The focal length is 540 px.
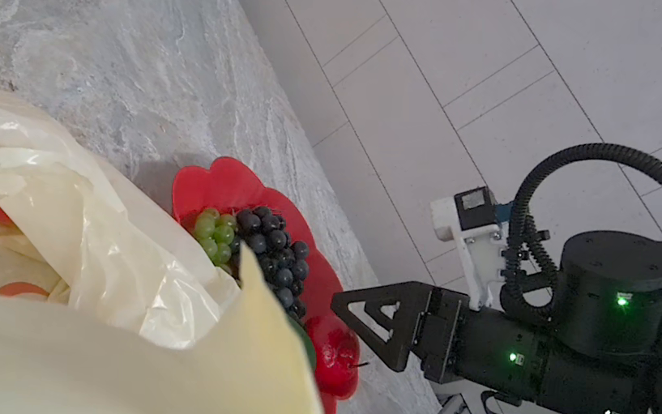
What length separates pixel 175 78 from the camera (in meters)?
0.613

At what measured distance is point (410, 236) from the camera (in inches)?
34.82

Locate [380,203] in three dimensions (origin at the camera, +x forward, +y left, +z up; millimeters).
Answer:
(902, -63, 3)

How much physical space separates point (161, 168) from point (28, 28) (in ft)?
0.567

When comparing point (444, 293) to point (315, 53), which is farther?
point (315, 53)

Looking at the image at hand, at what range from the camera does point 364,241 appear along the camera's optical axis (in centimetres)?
91.0

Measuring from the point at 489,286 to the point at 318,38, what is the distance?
0.577 metres

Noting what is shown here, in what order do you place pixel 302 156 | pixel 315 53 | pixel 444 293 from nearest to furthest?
pixel 444 293
pixel 302 156
pixel 315 53

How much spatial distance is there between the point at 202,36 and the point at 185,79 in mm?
112

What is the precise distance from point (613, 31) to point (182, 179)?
575 millimetres

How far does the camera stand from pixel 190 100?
0.615 meters

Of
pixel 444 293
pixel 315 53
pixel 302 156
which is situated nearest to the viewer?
pixel 444 293

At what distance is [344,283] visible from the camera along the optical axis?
28.32 inches

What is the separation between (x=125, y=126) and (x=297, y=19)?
1.719ft

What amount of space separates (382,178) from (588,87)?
0.896ft

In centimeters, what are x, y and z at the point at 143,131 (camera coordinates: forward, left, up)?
(51.6, 18.8, 7.0)

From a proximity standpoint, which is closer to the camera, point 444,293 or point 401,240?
point 444,293

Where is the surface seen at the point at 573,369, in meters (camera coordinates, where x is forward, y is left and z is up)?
(0.431, -0.155, -0.105)

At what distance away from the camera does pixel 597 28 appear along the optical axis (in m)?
0.787

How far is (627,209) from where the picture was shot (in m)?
0.777

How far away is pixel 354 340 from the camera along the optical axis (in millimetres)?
542

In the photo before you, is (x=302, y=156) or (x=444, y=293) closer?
(x=444, y=293)

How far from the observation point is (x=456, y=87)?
854 mm
